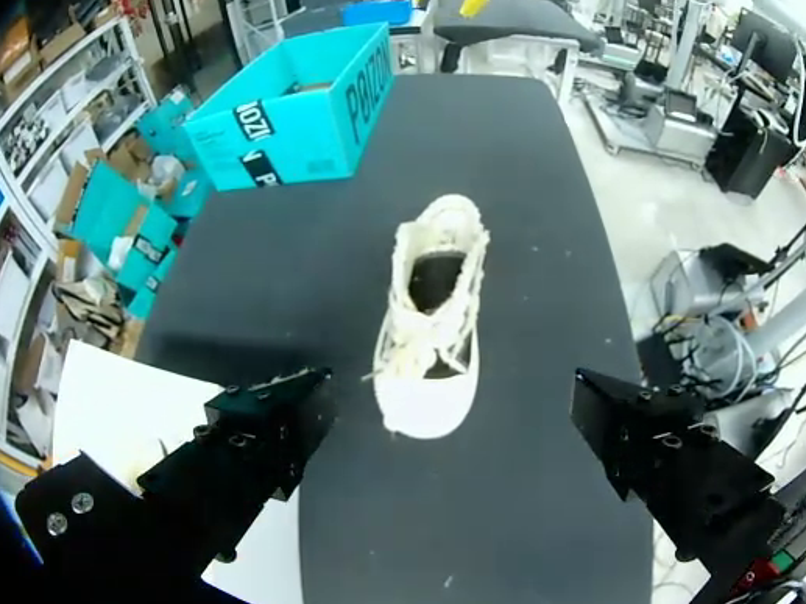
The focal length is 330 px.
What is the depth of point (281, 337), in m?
0.34
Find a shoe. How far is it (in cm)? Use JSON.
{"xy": [427, 356], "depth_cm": 26.1}
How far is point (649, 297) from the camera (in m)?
1.08
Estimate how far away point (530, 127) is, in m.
0.58
